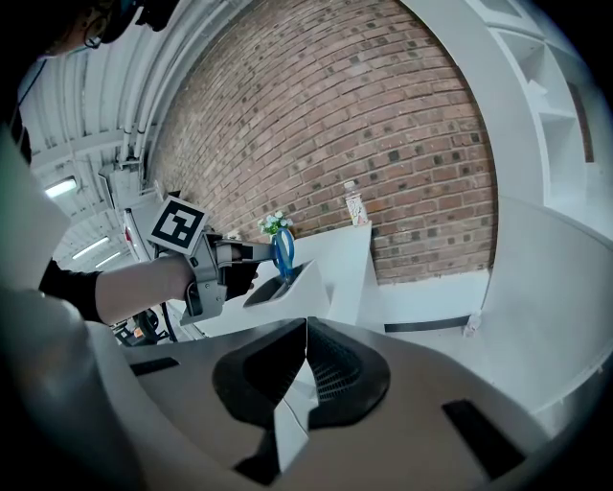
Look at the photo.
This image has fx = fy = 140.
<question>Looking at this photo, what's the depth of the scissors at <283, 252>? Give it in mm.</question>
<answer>223</answer>
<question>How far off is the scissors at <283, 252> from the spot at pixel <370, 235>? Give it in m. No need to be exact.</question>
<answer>0.32</answer>
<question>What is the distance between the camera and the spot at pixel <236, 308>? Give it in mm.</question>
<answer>343</answer>
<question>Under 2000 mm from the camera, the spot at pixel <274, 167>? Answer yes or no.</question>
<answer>Yes.</answer>
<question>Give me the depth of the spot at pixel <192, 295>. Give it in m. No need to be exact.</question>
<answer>0.15</answer>
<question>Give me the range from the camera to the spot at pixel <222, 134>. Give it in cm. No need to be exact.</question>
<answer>71</answer>
